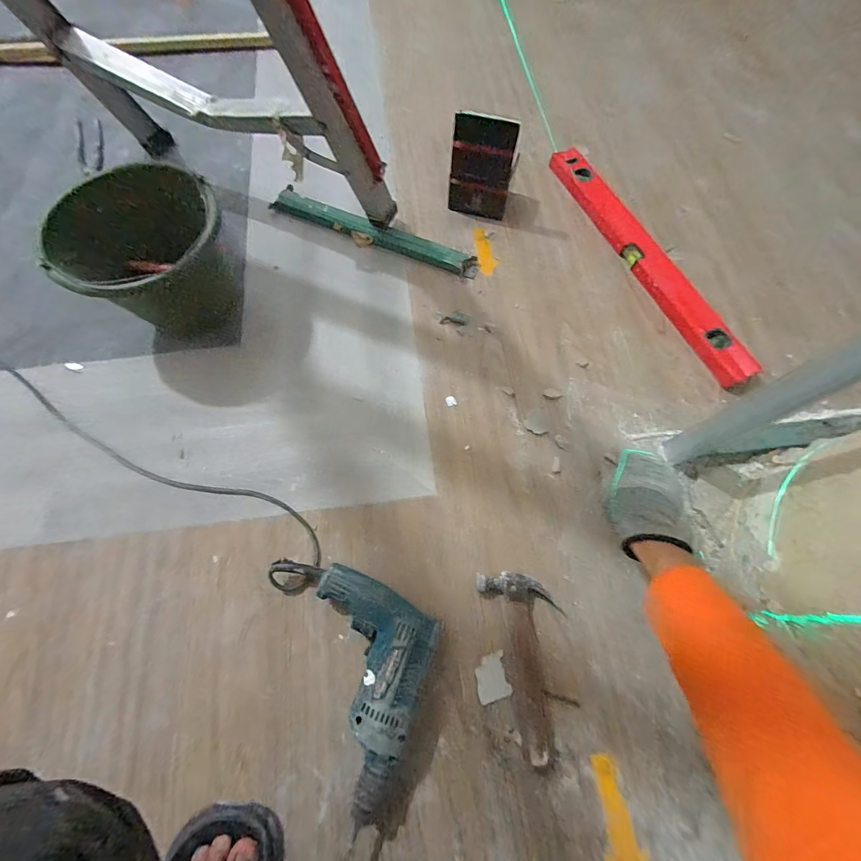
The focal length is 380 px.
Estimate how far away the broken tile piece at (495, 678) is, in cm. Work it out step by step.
Edge pixels: (484, 656), (497, 702)
Physical size ≈ 6.1 cm
Size in the image = √((497 - 484)² + (702 - 656)²) = 48 px
Depth = focal length × physical size / size in the image = 380 × 6.1 / 48 = 48.3 cm
